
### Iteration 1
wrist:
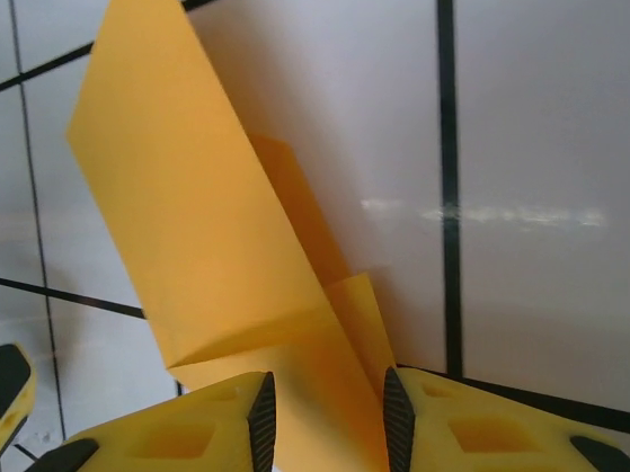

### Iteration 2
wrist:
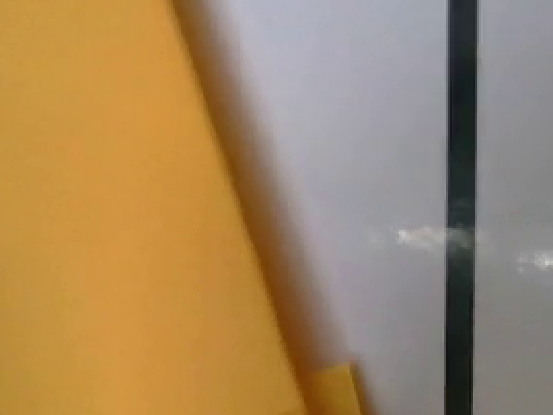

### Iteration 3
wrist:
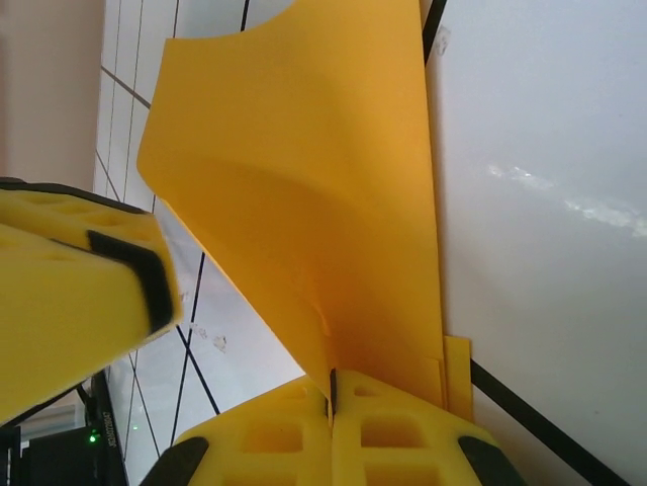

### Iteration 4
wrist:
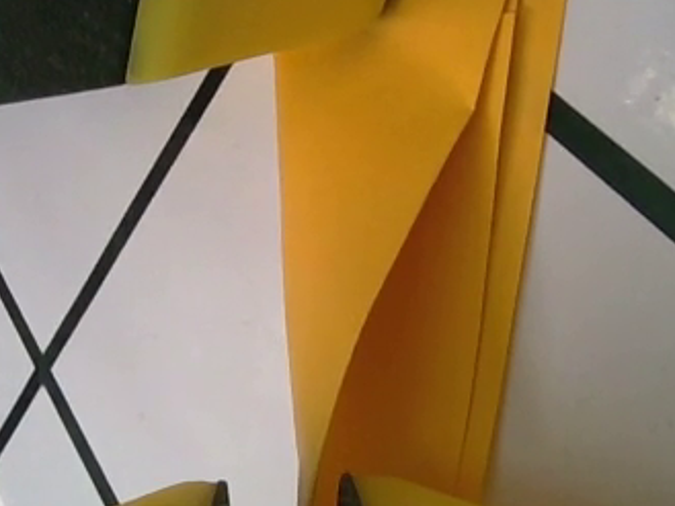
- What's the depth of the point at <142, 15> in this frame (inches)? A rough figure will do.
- 3 inches
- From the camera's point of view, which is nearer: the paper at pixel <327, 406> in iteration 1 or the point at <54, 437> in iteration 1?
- the paper at pixel <327, 406> in iteration 1
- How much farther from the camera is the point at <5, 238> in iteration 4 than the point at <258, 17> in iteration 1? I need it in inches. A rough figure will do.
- 2 inches
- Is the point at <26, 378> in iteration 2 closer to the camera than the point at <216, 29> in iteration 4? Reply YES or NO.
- NO
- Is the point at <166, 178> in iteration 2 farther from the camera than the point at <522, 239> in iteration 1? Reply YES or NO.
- YES
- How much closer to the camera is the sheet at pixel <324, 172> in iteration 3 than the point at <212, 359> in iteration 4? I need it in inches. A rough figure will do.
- 1 inch
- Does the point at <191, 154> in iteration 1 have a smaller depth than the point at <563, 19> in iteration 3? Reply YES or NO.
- NO
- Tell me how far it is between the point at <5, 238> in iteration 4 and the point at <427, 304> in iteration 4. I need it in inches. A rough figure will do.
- 4 inches
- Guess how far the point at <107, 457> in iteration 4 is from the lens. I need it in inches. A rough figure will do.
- 6 inches
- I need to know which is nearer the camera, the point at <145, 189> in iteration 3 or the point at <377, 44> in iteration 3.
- the point at <377, 44> in iteration 3
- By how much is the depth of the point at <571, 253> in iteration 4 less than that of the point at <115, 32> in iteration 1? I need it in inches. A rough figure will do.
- 1 inch
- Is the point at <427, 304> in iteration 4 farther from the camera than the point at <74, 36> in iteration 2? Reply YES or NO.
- NO
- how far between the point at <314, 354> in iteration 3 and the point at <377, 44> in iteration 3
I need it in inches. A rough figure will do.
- 3 inches
